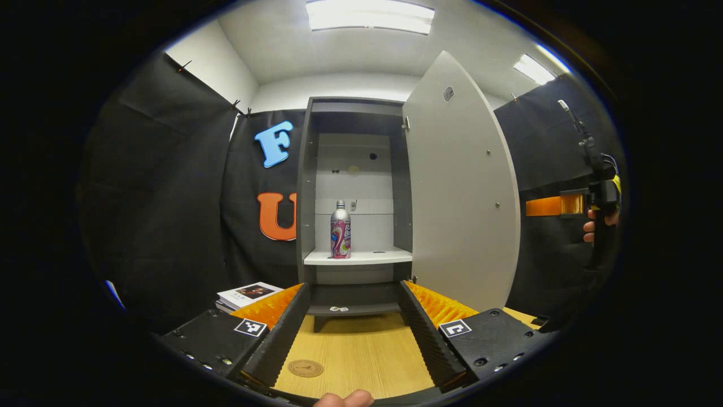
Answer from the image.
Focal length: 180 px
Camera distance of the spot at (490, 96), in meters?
1.416 m from the camera.
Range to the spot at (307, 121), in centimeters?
Close to 51.8 cm.
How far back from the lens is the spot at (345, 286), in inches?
26.8 in from the camera.
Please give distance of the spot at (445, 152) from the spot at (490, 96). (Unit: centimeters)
roughly 228.7 cm
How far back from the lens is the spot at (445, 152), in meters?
Its depth is about 0.354 m.
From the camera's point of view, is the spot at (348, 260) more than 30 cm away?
yes
